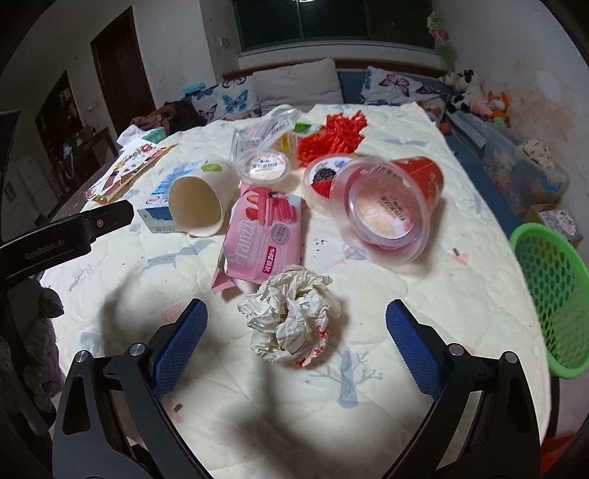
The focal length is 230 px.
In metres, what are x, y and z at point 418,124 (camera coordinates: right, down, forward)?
(0.272, -0.252, 0.408)

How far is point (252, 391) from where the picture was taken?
0.420 ft

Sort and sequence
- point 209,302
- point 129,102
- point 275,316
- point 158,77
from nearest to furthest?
point 275,316 < point 209,302 < point 158,77 < point 129,102

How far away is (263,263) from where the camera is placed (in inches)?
6.82

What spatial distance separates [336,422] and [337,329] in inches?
2.71

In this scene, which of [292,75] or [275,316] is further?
[292,75]

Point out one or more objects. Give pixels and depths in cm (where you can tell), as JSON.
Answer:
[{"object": "crumpled tissue wad", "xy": [291, 317], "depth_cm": 11.9}, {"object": "green basket", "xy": [549, 295]}, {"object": "red plastic cup", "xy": [390, 206], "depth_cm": 18.6}]

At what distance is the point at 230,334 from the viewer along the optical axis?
0.530ft

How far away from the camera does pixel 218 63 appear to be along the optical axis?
5.004 feet

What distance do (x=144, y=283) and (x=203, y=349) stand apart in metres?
0.115

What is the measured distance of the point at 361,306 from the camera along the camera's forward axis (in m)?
0.165

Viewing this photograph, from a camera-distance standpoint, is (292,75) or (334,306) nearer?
(334,306)

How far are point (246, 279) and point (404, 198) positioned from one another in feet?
0.504

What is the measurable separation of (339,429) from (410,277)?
13.4 centimetres

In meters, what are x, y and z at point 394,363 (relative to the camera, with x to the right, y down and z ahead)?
(0.068, 0.087, 0.129)

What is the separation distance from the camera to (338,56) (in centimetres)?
165.9

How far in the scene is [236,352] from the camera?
0.150 metres

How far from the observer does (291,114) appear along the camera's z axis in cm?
29.7
